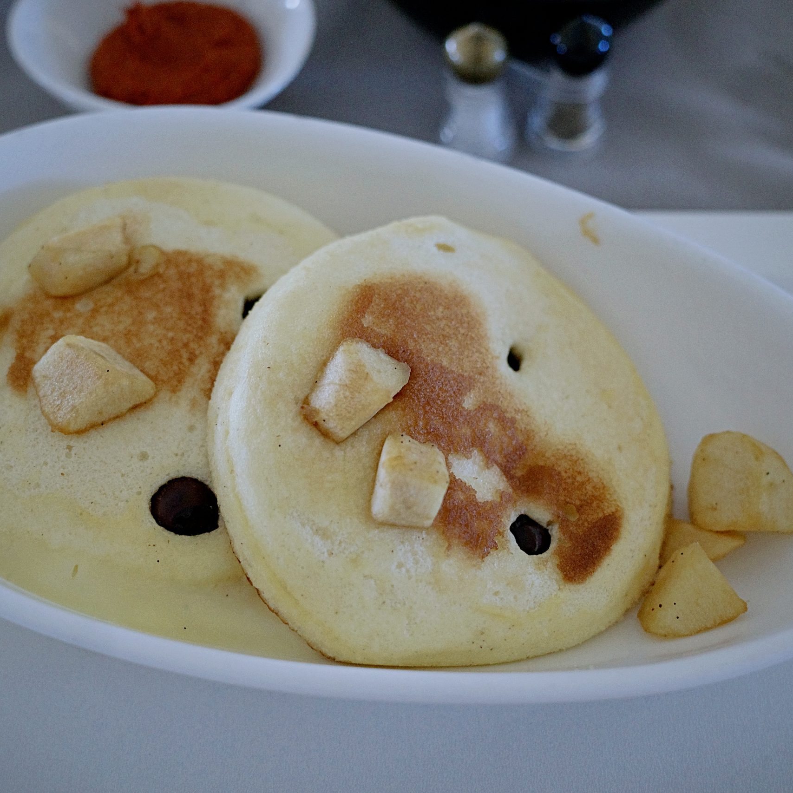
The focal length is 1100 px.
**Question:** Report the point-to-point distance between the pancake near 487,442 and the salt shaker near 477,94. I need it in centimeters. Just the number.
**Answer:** 16.5

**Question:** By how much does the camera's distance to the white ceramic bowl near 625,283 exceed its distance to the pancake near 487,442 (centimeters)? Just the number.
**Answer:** 4.3

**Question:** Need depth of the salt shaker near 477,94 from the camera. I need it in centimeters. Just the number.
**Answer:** 37.6

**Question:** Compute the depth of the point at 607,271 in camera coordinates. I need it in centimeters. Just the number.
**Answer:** 30.0

